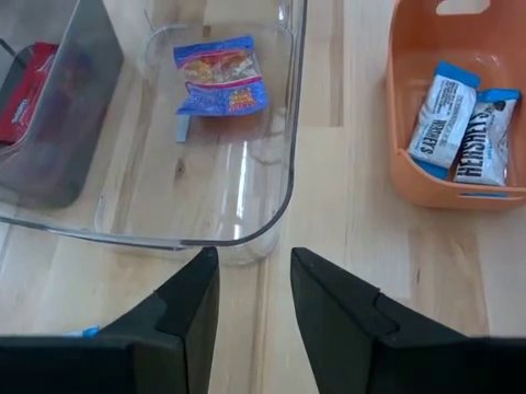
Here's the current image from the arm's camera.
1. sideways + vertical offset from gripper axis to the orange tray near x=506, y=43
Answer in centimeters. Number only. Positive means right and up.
+19.9, +7.6
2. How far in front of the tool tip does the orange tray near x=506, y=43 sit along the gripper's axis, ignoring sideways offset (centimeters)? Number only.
18.9
